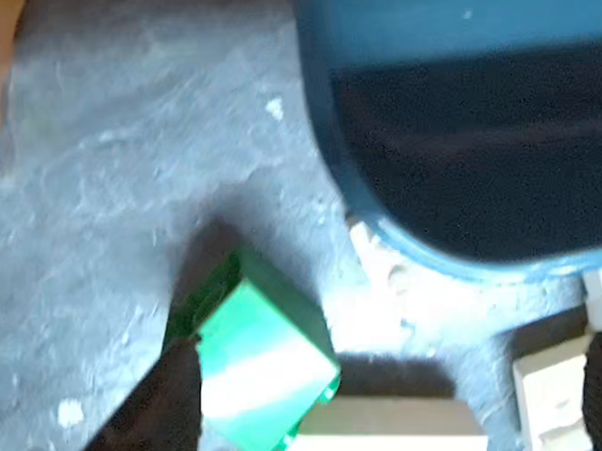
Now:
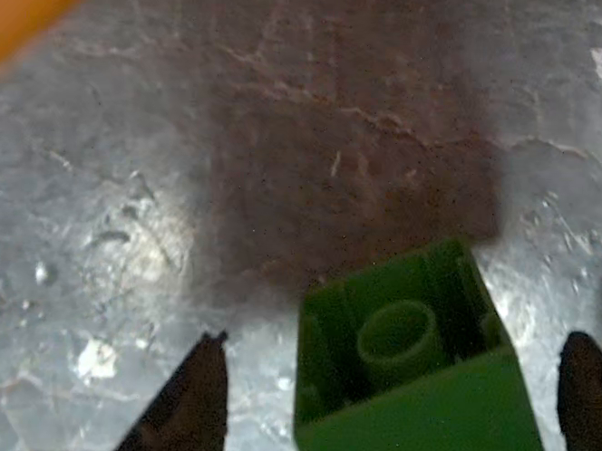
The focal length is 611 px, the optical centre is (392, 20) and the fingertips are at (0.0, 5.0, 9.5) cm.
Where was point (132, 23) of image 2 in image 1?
[5, 224]
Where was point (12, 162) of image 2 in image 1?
out of view
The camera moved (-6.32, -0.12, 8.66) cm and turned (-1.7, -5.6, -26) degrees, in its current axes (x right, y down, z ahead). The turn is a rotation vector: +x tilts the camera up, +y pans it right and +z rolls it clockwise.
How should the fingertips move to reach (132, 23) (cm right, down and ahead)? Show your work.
Match in image 1: (5, 224)
Lens distortion: small, but non-square pixels can throw off triangulation
Depth ~ 10.1 cm
Right of the camera = (x - centre x) * depth / focal length = (132 - 392) * 10.1 / 611 = -4.3 cm
Down from the camera = (y - centre y) * depth / focal length = (23 - 20) * 10.1 / 611 = 0.0 cm
From the fingertips = (right, down, depth) - fingertips = (-4.3, 0.0, 10.1) - (0.0, 5.0, 9.5) = (-4.3, -5.0, 0.6) cm
Would closing now pinch that exact spot? no
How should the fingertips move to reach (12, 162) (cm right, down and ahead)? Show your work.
Match in image 1: out of view, so can't triangulate
Depth ~ 10.2 cm
Right of the camera ~ -6.4 cm
Down from the camera ~ 2.2 cm
From the fingertips = (right, down, depth) - fingertips = (-6.4, 2.2, 10.2) - (0.0, 5.0, 9.5) = (-6.4, -2.8, 0.7) cm
Would closing now pinch that exact spot? no
